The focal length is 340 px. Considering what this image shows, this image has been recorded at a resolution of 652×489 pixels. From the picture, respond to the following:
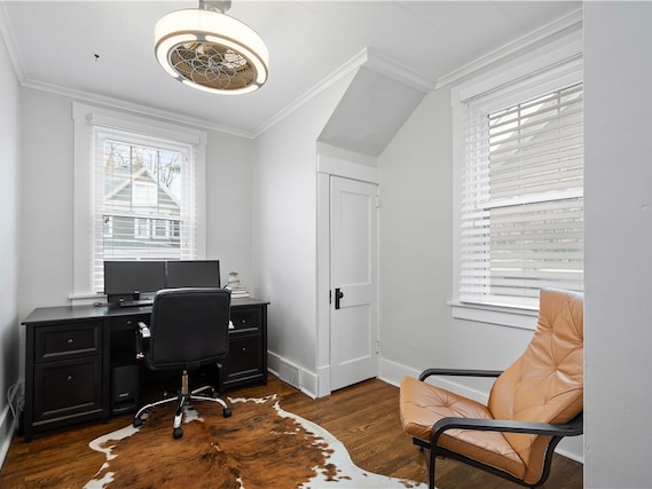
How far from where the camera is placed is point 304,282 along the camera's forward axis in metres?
3.10

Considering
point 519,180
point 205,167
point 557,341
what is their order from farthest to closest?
point 205,167 > point 519,180 > point 557,341

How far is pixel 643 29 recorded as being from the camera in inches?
24.9

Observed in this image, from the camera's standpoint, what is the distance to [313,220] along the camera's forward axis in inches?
117

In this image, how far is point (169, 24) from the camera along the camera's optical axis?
1.67 meters

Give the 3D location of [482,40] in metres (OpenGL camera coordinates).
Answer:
(1.08, 1.40, -2.30)

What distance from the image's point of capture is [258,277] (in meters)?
3.87

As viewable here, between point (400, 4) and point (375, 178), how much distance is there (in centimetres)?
155

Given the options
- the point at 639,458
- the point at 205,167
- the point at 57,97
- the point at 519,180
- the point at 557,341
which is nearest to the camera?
the point at 639,458

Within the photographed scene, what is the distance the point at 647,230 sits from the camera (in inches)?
24.5

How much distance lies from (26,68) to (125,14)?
125 cm

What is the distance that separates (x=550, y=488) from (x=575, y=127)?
206 centimetres

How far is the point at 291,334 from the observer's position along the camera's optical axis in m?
3.27

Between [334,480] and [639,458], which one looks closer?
[639,458]

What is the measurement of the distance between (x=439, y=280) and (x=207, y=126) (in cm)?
290

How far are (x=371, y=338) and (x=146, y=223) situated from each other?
251 centimetres

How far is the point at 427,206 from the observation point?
2884mm

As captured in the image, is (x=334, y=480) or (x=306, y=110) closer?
(x=334, y=480)

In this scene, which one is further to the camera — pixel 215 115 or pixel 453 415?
pixel 215 115

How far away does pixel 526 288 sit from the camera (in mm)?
2289

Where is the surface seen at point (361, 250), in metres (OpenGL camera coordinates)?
(0.35, -0.06, -3.26)

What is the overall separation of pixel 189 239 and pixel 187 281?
0.58 meters

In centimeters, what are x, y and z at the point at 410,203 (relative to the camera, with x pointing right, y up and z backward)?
(77, 37, -303)
